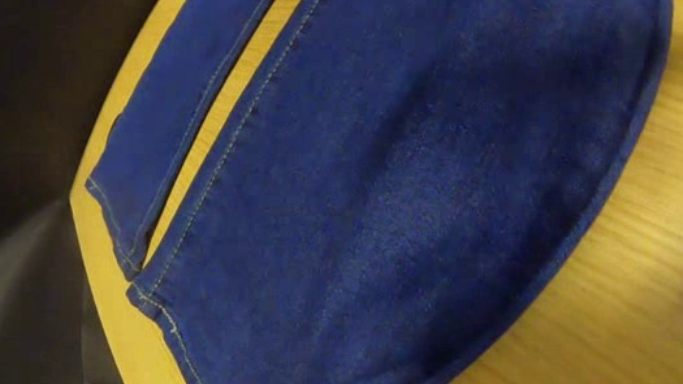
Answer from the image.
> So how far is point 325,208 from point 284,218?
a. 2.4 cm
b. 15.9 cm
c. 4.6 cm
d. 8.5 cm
a.
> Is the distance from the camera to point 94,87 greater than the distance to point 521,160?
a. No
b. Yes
b.
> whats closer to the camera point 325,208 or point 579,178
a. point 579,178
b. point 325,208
a.
